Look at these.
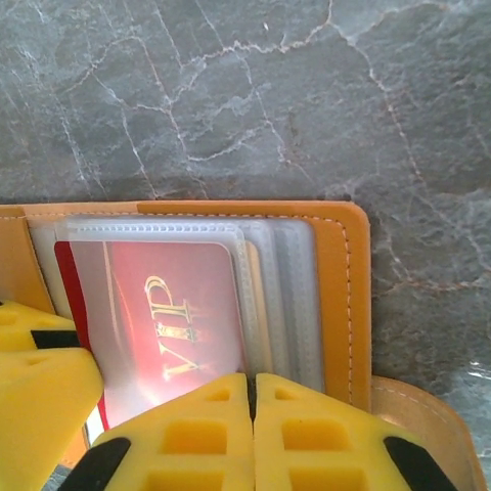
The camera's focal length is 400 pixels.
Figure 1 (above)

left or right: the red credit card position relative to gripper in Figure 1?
Left

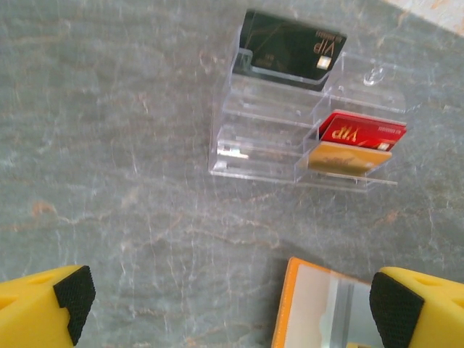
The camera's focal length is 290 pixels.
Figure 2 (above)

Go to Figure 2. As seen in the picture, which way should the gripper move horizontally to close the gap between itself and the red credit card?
Right

